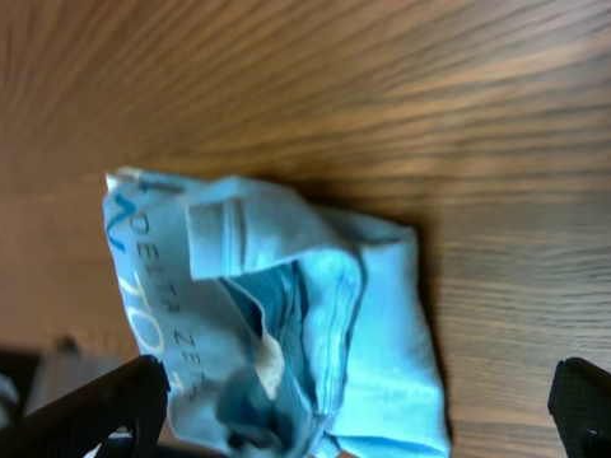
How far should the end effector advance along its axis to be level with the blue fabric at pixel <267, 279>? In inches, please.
4.1
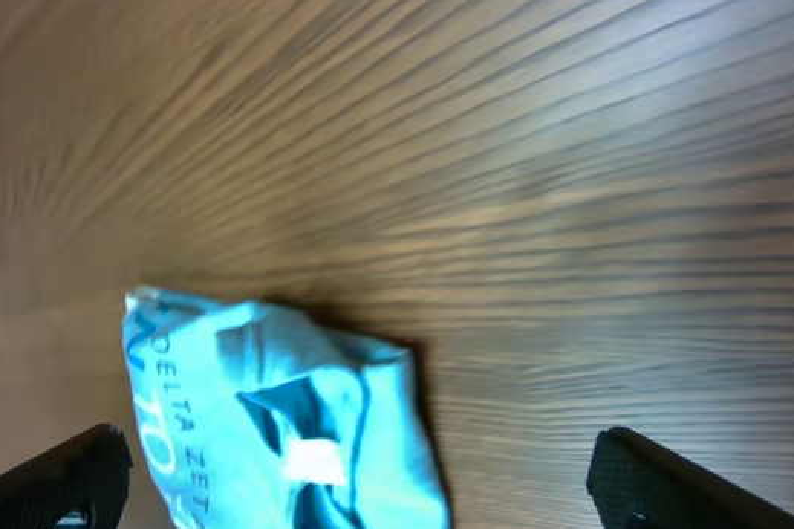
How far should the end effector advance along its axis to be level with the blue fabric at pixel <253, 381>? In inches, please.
4.9
